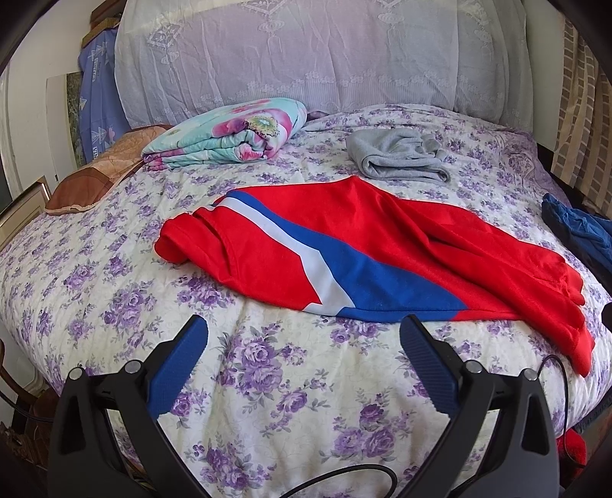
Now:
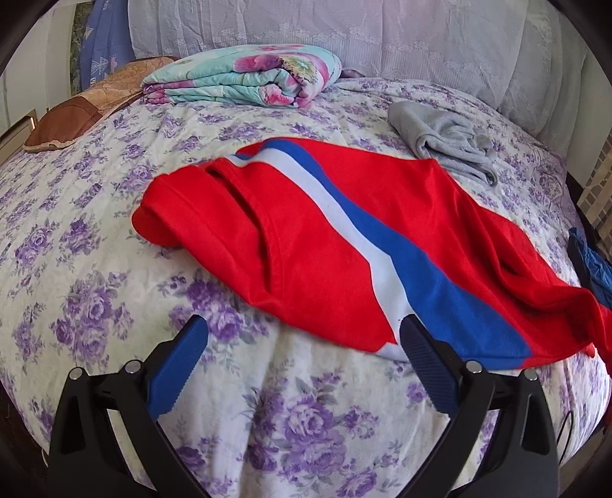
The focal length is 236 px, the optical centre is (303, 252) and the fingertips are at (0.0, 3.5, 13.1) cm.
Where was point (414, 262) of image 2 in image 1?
[338, 251]
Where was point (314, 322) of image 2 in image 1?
[260, 293]
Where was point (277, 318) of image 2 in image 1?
[240, 295]
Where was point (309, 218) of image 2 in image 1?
[253, 234]
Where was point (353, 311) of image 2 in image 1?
[288, 286]
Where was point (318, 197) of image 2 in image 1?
[258, 221]
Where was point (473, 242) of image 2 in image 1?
[402, 230]
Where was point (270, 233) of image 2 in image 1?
[227, 244]
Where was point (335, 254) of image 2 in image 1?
[273, 253]
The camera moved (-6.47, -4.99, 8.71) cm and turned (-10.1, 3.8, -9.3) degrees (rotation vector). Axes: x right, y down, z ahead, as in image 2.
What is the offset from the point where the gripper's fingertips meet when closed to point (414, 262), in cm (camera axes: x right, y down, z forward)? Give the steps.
Match in image 1: (338, 251)
Lens distortion: too large to triangulate
Estimated depth ≈ 17.6 cm
Right of the camera ≈ 9.0 cm
Down from the camera ≈ 0.8 cm
Offset = (right, down, depth) − fingertips = (9.0, 0.8, 17.6) − (0.0, 3.5, 13.1) = (9.0, -2.7, 4.5) cm
If I closed now, would that point be between the fingertips? no
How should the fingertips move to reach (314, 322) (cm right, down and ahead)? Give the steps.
Match in image 1: (260, 293)
Lens distortion: small
With the camera's turn undone = (260, 293) rotated by (10.1, -3.8, 9.3) degrees = (242, 243)
Parallax in y = 243 − 322 = -79 px
Pixels from centre = 243 − 252 = -9 px
Depth = (focal length × move down − pixels from centre × move ahead) / parallax = (236 × (-4.99) − (-9) × 8.71) / (-79) = (-1177.64 − (-78.39)) / (-79) = -1099.25 / (-79) = 13.9 cm
Right of the camera ≈ 0.6 cm
Down from the camera ≈ 4.3 cm
Offset = (right, down, depth) − fingertips = (0.6, 4.3, 13.9) − (0.0, 3.5, 13.1) = (0.6, 0.8, 0.8) cm
If I closed now, would that point be between the fingertips? maybe
